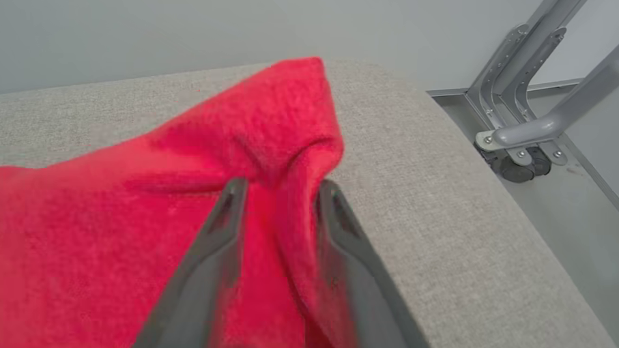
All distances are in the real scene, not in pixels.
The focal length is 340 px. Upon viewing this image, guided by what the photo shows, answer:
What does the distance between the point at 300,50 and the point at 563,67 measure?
596 mm

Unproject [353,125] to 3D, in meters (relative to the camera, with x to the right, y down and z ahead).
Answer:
(0.032, -0.036, 0.247)

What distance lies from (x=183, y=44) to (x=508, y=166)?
0.649 metres

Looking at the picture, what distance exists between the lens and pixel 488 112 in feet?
2.421

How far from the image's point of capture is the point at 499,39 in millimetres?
709

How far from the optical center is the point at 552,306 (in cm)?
19.7

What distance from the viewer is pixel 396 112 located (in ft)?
0.884

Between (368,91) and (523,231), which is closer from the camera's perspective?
(523,231)

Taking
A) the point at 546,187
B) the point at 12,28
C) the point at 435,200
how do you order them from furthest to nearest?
1. the point at 546,187
2. the point at 12,28
3. the point at 435,200

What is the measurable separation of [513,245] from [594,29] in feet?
2.317

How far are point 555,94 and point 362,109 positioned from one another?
0.768 m

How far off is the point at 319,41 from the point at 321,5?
0.219 feet

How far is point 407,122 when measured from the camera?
0.868ft

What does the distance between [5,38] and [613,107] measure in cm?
94.8

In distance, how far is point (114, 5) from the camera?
42.2cm

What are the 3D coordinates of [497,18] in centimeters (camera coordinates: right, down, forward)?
(36.1, -29.9, 65.3)

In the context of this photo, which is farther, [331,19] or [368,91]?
[331,19]

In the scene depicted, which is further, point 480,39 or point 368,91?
point 480,39

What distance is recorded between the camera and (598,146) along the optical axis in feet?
2.058

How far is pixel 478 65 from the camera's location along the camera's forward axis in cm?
76.4

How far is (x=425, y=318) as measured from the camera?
172 millimetres

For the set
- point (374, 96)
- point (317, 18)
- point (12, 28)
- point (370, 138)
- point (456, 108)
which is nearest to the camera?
point (370, 138)

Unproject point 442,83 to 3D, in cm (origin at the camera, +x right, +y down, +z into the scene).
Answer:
(30.4, -20.8, 78.4)
